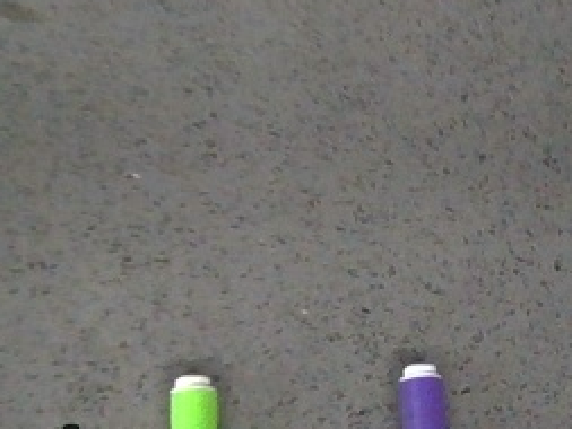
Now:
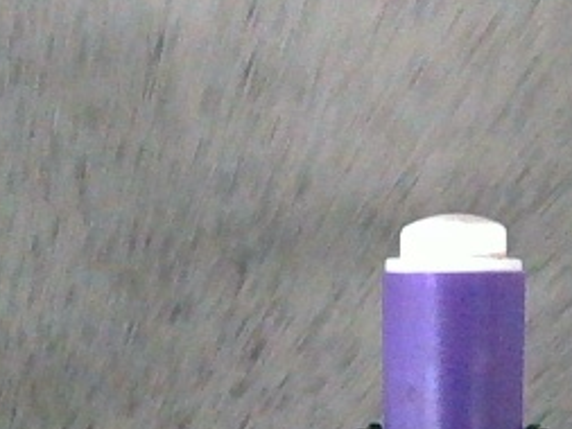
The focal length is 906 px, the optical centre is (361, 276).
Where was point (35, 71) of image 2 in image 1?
[250, 219]
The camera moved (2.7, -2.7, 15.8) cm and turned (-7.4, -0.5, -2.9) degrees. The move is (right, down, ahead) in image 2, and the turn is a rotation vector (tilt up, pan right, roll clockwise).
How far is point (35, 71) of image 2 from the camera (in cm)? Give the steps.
In image 1: (250, 219)
Lens distortion: small
Without the rotation = (250, 219) rotated by (7.4, 0.5, 2.9) degrees = (262, 95)
Parallax in x = 262 - 35 = 227 px
Pixels from centre = 262 - 361 = -99 px
Depth = (focal length * move right - pixels from centre * move ahead) / parallax = (906 * 2.7 - (-99) * 15.8) / 227 = (2446.2 - (-1564.2)) / 227 = 4010.4 / 227 = 17.7 cm
